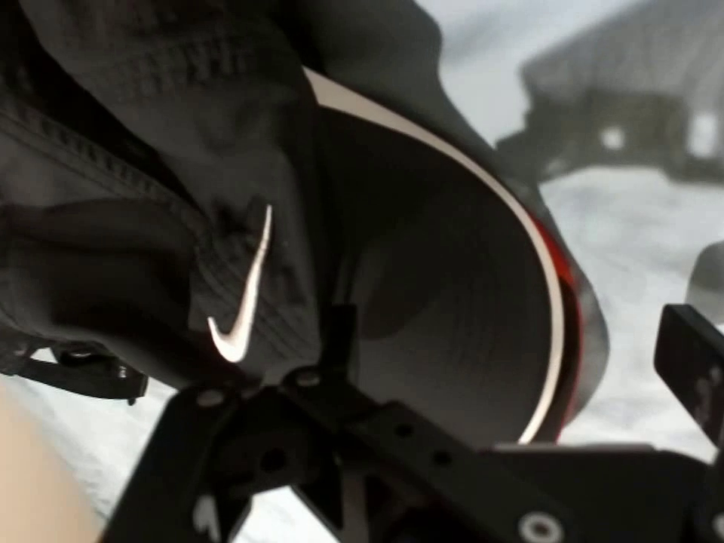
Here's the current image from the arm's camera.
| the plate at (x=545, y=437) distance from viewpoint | Not in frame. |
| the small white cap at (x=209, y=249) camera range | Not in the image. |
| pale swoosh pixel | (x=250, y=302) |
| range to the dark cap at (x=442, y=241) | 20.6 cm. |
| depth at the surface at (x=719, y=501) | 7.0 cm. |
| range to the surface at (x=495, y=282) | 20.2 cm. |
